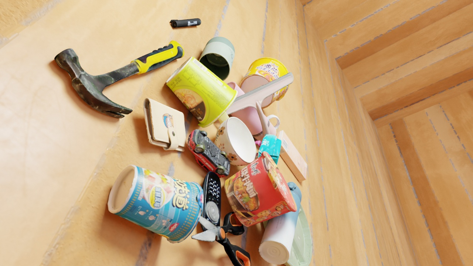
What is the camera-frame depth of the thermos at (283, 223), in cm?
76.7
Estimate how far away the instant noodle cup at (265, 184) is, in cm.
70.8
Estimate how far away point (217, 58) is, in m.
0.837
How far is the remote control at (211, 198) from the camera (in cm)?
64.6
